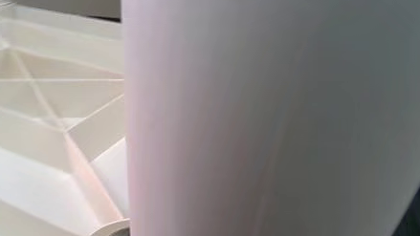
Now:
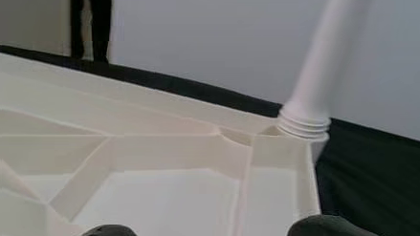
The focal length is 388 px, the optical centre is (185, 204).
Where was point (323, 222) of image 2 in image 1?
on the gripper
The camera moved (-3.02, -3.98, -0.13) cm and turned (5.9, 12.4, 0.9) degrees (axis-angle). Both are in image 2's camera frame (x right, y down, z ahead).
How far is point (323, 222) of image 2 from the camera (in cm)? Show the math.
Match in image 1: it moves with the camera, so can't triangulate
Depth ~ 9.2 cm
